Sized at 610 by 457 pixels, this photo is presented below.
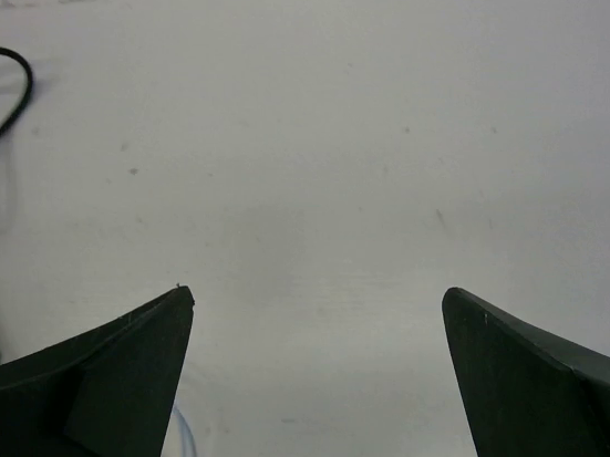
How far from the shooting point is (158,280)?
37.0 cm

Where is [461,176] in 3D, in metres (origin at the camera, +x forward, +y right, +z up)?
(0.370, 0.134, 0.044)

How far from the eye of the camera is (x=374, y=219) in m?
0.367

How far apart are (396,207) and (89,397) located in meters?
0.312

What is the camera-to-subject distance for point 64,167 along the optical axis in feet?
1.336

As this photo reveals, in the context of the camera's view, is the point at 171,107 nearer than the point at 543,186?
No

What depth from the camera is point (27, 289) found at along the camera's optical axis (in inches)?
14.92

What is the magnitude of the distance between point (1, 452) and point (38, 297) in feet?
1.199

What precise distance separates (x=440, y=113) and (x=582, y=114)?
0.125 m

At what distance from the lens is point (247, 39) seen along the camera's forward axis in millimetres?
426

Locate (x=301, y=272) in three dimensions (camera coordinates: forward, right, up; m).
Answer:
(0.361, -0.002, -0.037)

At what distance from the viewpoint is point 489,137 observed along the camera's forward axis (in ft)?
1.237

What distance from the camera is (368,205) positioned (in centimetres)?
37.1

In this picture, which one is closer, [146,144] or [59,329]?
[59,329]

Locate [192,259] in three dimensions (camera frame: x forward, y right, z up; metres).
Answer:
(0.373, -0.095, -0.027)

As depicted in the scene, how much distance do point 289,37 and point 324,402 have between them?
331mm

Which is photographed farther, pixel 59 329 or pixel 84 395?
pixel 59 329

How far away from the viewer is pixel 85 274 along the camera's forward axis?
1.239 feet

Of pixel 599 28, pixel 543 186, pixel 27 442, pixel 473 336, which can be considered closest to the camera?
pixel 27 442

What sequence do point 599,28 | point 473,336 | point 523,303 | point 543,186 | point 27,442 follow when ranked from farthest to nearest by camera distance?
point 599,28 → point 543,186 → point 523,303 → point 473,336 → point 27,442

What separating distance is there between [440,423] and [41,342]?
1.085 ft

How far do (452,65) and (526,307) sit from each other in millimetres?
224

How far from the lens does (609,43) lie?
39.1 cm
